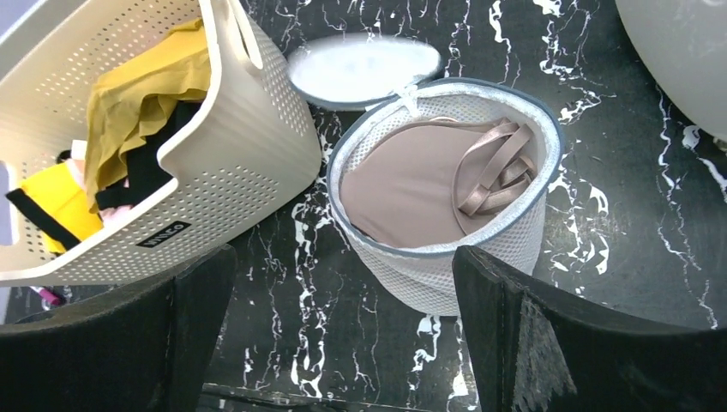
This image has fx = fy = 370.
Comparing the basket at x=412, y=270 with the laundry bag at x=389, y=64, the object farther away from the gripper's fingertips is the laundry bag.
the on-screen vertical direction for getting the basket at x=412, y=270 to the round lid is up
